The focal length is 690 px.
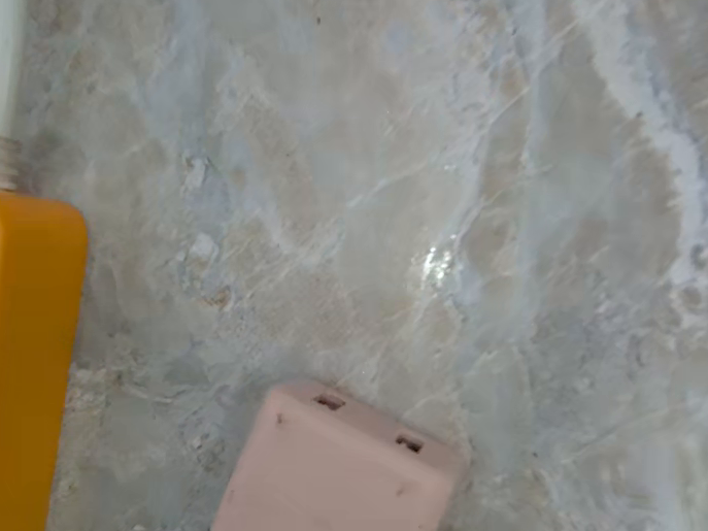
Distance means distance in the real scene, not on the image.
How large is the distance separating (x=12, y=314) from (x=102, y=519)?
0.057 metres

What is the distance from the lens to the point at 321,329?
15.6 cm

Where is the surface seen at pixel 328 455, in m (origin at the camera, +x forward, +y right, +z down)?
(0.128, -0.005, 0.034)

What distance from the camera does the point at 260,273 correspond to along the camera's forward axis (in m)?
0.160

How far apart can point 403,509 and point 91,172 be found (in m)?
0.110

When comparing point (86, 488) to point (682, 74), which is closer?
point (682, 74)

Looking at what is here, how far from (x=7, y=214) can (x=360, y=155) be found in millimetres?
78

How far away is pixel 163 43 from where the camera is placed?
0.167m

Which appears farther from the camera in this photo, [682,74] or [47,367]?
[47,367]

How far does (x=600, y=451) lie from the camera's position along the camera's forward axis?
0.466ft

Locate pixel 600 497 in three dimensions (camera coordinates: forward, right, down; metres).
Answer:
(0.142, 0.048, 0.044)

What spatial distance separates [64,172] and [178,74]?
0.127 feet

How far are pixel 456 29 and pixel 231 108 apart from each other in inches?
2.02

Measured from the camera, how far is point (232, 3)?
163 millimetres

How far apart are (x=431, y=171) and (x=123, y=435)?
96 millimetres

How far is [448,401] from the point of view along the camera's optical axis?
149 mm

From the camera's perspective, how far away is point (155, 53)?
16.8cm

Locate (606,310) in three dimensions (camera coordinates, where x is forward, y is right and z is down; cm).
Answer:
(14.3, 4.8, 0.9)

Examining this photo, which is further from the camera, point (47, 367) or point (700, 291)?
point (47, 367)

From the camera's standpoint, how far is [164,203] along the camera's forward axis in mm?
167

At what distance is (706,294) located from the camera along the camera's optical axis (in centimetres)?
13.9
